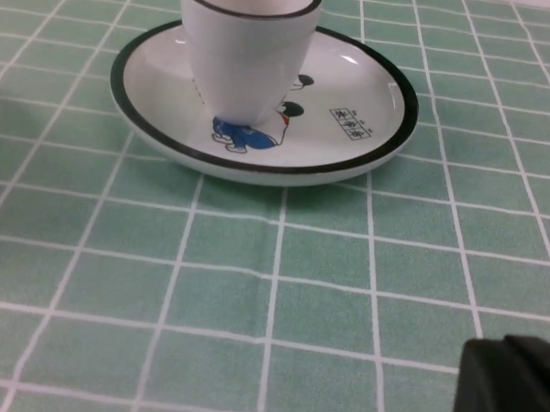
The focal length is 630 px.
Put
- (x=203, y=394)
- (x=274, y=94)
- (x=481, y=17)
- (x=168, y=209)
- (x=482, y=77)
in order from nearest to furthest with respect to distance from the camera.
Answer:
(x=203, y=394) < (x=168, y=209) < (x=274, y=94) < (x=482, y=77) < (x=481, y=17)

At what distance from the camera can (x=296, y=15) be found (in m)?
0.34

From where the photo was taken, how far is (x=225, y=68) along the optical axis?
35.9 cm

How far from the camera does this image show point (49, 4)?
0.50 metres

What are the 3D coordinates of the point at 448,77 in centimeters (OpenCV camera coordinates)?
(13.4, -9.9, 49.3)

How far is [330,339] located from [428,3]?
0.41 meters

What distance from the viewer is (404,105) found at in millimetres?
410

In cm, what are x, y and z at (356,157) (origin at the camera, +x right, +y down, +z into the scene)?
(4.9, -2.9, 38.4)

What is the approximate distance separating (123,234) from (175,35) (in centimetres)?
18.1

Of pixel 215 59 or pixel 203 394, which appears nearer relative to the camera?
pixel 203 394

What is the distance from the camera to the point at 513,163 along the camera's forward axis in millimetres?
415

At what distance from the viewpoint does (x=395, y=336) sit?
0.961 ft

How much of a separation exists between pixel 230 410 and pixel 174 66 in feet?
0.85

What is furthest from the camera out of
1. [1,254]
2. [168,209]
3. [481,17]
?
[481,17]

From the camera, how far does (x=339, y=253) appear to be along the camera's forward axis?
0.33 meters

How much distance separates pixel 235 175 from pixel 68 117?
0.413 feet

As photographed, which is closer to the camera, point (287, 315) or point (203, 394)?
point (203, 394)

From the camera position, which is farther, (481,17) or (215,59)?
(481,17)

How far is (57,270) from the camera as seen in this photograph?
0.979 feet

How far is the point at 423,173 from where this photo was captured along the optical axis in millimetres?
395

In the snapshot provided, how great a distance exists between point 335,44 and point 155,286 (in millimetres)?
253

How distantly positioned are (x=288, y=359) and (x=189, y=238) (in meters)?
0.09

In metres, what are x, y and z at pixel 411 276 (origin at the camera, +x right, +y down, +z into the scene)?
(0.070, 0.036, 0.325)
